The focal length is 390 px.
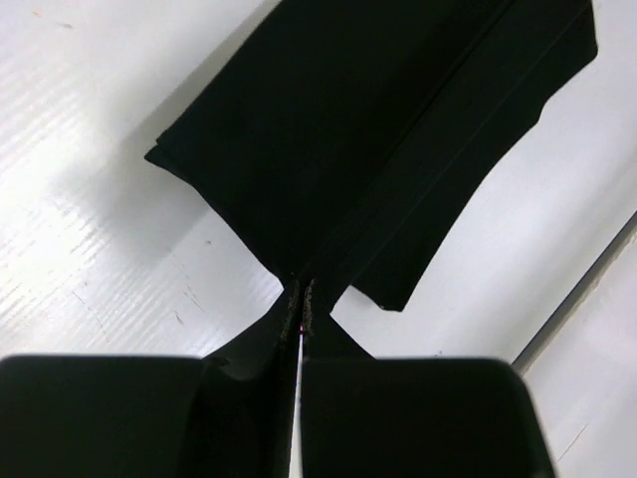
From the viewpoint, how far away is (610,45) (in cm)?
32.2

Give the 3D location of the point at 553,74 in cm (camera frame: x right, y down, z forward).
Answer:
(18.4, -13.2, 30.3)

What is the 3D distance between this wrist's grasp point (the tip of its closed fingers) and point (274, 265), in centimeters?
10.0

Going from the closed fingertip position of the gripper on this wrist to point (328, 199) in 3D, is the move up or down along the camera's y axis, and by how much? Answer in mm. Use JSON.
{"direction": "up", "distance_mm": 44}

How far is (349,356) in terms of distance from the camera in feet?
0.26

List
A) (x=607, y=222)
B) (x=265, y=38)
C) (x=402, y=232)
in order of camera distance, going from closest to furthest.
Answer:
(x=265, y=38) → (x=402, y=232) → (x=607, y=222)

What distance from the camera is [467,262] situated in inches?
12.45

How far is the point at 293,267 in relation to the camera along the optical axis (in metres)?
0.25

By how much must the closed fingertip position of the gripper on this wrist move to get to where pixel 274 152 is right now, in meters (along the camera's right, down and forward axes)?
(-0.020, -0.070, 0.083)

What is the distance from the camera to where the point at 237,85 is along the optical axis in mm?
218

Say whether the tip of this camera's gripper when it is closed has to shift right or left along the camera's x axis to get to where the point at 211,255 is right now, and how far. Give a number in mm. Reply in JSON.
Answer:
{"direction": "left", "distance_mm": 58}

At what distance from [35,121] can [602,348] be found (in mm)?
521

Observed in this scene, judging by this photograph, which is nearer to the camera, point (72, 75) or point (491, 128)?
point (72, 75)

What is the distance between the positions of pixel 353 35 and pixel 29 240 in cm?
21.2

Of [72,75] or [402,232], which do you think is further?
[402,232]

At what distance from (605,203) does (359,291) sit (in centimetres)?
26.7

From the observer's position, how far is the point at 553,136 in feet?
1.05

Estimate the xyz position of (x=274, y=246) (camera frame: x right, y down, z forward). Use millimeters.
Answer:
(-28, 2, 244)

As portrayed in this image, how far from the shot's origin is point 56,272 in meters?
0.21

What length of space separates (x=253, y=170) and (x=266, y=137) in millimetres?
21

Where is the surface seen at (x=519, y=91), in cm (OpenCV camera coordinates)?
(15.1, -11.4, 29.2)

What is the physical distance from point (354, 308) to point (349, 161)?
10.5 centimetres

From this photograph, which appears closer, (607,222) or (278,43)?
(278,43)

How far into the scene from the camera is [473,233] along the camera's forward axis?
1.023ft

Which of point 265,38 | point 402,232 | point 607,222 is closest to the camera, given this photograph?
point 265,38

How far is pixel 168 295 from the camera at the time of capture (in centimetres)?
23.1

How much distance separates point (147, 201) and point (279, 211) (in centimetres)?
7.5
